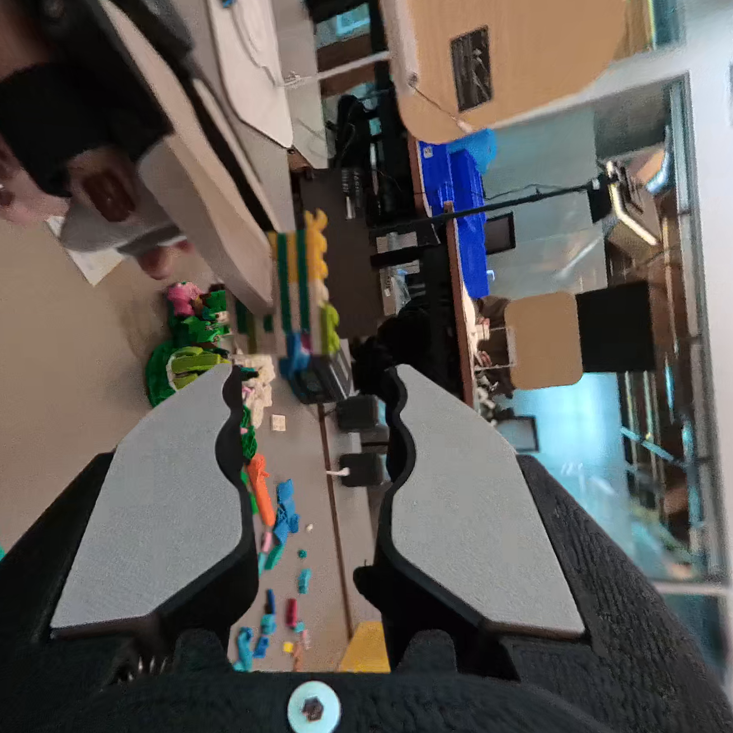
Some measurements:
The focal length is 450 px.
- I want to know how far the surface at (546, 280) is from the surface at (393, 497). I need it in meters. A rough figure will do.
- approx. 4.05 meters
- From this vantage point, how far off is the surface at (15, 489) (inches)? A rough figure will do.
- approx. 7 inches
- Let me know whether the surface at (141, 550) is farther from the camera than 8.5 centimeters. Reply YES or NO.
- NO
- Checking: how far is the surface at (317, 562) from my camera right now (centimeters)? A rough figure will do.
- approx. 52 centimeters
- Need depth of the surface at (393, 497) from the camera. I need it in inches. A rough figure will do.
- approx. 3 inches
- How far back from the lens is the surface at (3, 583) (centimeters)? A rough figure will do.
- approx. 6 centimeters
